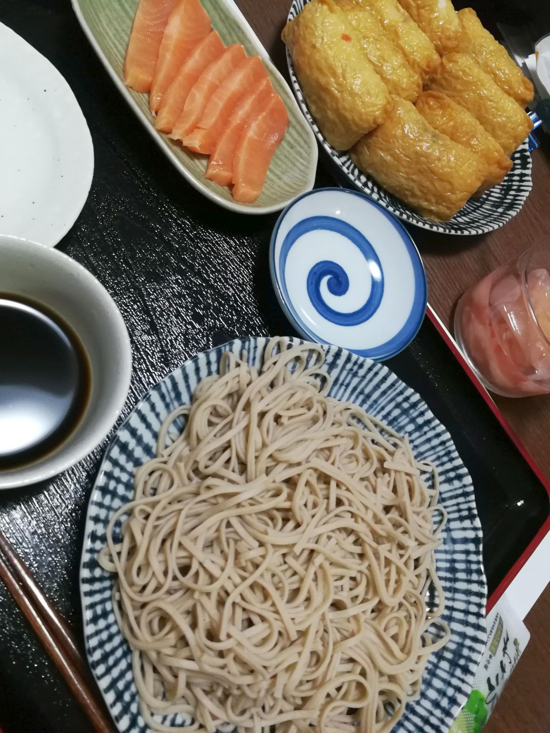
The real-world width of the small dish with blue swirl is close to 99 millimeters.
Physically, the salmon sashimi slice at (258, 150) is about 58 millimeters in length.
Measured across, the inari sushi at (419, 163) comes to 43 millimeters.
